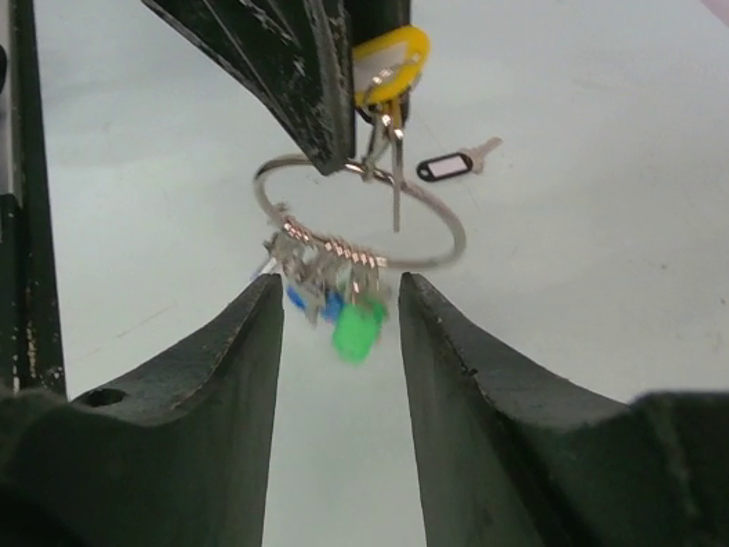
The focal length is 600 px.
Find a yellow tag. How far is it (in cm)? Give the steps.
Location: (392, 53)
Edges: (353, 81), (428, 50)
Size in the image = √((428 − 353)² + (81 − 50)²) = 81 px
Real size ≈ 2.1 cm
Distance from the camera = focal length × real size / size in the image = 600 × 2.1 / 81 = 15.6 cm
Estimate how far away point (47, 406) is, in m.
0.04
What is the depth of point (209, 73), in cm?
52.2
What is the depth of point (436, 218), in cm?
45.7
